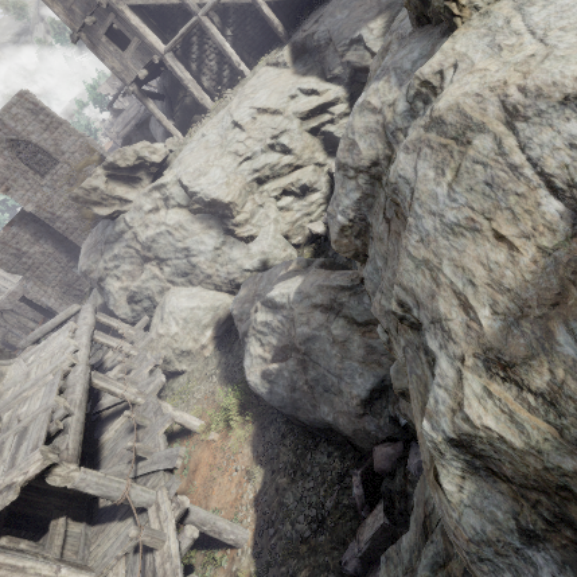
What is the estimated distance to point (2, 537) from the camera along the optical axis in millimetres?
9724

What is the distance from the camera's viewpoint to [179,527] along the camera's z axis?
1294 centimetres

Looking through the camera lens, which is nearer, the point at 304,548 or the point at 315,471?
the point at 304,548

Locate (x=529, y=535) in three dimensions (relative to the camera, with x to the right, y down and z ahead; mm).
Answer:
(1307, 1331, 2303)

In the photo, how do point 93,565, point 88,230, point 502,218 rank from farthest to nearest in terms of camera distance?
point 88,230, point 93,565, point 502,218

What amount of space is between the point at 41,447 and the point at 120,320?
11086mm

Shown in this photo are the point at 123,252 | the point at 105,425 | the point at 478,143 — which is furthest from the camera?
the point at 123,252

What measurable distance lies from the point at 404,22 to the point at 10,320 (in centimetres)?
5304

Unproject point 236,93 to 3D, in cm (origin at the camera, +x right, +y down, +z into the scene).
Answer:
(-225, -861, 1869)

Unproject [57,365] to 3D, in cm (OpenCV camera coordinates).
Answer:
(-642, 210, 1288)

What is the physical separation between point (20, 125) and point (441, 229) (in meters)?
33.1

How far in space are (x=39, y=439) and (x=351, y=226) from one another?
8430 millimetres

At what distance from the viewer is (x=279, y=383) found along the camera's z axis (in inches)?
434

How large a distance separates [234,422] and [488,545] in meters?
12.0

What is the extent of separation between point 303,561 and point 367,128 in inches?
344

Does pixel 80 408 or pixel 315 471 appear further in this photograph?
pixel 80 408

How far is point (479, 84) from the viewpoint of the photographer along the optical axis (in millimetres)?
2928

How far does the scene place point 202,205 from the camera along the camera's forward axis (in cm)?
1667

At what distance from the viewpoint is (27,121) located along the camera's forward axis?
28665 mm

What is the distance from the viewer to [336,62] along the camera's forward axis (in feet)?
50.9

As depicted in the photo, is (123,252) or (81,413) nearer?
(81,413)

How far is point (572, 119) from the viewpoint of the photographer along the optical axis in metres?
2.14

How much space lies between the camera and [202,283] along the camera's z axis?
713 inches
